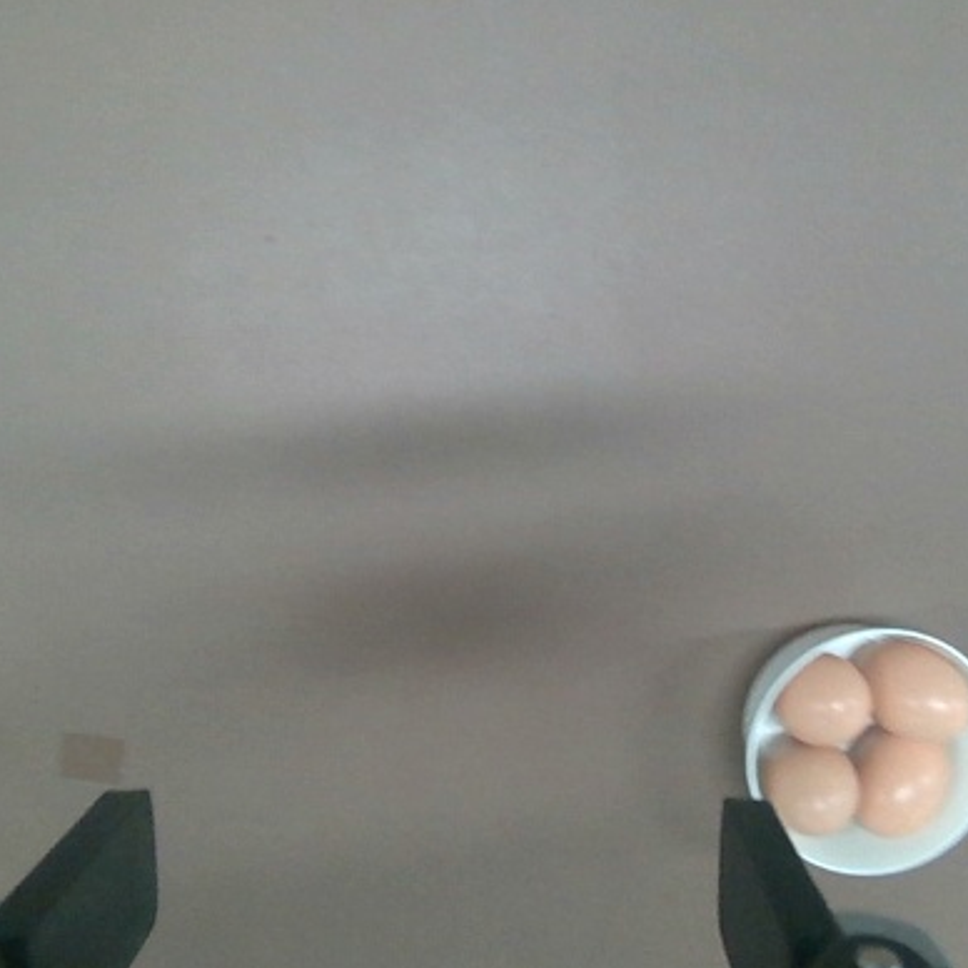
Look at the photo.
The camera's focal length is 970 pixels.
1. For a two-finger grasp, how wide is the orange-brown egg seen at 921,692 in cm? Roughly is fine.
4
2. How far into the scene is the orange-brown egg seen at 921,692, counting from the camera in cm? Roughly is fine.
44
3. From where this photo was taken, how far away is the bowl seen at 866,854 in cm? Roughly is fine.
45
